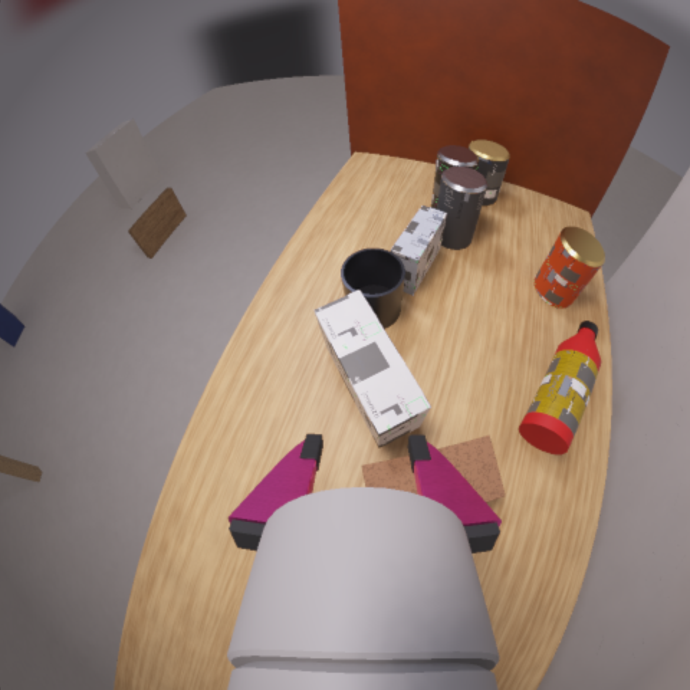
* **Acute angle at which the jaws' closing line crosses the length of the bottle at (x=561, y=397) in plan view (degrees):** 52°
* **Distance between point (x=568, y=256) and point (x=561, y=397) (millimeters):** 183 mm
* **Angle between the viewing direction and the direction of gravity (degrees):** 27°
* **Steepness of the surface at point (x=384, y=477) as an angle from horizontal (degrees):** 0°
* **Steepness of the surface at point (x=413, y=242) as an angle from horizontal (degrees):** 0°
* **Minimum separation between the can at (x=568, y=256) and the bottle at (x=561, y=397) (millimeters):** 41 mm
